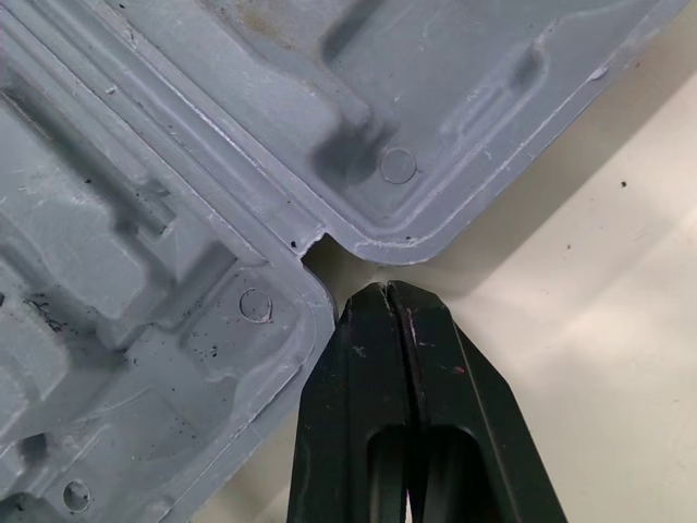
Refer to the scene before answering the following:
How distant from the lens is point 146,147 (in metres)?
0.087

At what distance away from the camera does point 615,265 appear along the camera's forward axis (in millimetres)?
91

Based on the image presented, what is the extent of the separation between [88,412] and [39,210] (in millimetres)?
51

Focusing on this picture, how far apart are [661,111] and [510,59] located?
0.107 feet

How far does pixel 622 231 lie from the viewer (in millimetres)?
90

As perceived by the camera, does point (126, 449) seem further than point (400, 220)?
Yes

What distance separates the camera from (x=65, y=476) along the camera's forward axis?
0.359ft

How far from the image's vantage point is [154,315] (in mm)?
98

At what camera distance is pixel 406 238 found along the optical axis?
0.264 feet

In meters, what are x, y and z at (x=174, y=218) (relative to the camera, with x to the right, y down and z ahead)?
(-0.038, -0.010, 0.092)

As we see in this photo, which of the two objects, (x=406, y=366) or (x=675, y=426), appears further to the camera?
(x=675, y=426)

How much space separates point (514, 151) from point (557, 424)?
0.061 meters

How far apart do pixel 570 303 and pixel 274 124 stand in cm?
7.3

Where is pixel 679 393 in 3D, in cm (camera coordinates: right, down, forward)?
(7.1, 2.8, 9.0)

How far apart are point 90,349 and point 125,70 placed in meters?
0.064

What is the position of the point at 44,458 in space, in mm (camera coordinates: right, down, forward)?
(-79, 50, 109)

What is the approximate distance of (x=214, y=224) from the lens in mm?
85

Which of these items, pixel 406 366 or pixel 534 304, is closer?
pixel 406 366

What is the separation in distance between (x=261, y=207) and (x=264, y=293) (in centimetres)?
2.2

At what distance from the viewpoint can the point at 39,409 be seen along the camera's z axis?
0.332 feet

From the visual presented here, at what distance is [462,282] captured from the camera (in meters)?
0.094
